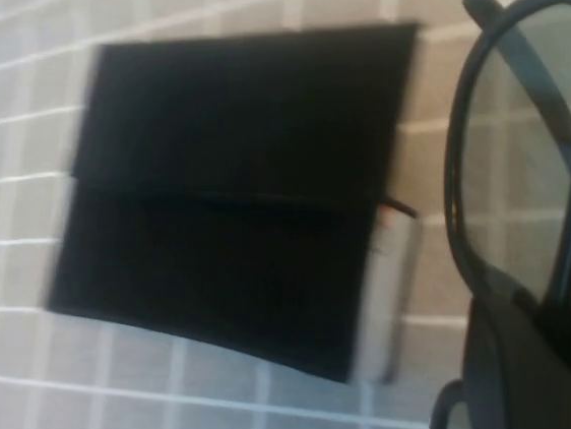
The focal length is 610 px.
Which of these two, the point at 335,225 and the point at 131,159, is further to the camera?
the point at 131,159

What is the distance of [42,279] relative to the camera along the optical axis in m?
0.341

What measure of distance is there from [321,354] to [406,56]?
10.6 centimetres

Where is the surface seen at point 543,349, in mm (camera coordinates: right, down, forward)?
(36, 19, 87)

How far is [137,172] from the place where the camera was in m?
0.269

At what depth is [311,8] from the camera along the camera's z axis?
0.281 m

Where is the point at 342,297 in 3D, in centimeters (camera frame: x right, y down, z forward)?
(2.0, 2.8, 20.7)

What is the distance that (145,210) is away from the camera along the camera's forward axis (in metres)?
0.264

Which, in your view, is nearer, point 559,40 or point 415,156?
point 559,40

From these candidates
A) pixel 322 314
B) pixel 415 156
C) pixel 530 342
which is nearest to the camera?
pixel 530 342

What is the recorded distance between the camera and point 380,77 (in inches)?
8.45

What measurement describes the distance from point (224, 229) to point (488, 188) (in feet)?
0.331

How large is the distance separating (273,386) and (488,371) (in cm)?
15.8

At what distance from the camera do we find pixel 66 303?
0.279 meters

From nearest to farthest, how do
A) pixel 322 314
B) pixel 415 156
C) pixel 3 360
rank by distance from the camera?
1. pixel 322 314
2. pixel 415 156
3. pixel 3 360

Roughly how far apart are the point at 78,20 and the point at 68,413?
0.731ft

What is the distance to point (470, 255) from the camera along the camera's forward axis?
0.719 ft

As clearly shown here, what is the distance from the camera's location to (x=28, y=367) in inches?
13.16

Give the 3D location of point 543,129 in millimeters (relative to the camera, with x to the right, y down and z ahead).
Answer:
(91, -30, 218)

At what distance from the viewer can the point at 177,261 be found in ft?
0.822

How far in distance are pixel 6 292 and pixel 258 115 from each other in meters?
0.207

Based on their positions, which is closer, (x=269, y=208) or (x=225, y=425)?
(x=269, y=208)

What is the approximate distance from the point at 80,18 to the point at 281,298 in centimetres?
23.9
